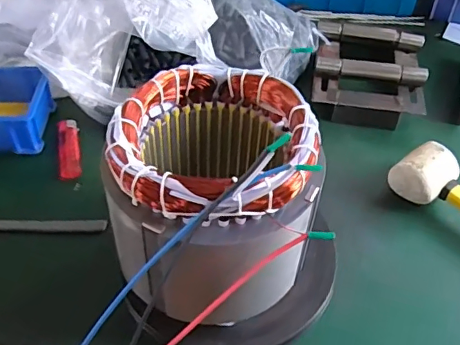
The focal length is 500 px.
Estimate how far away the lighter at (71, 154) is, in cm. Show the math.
Edges: (68, 119), (70, 180)
Actual span ≈ 6.7 cm
Span in the image = √((70 − 68)² + (180 − 119)²) = 61 px
Distance = focal length × actual span / span in the image = 500 × 6.7 / 61 = 54.9 cm
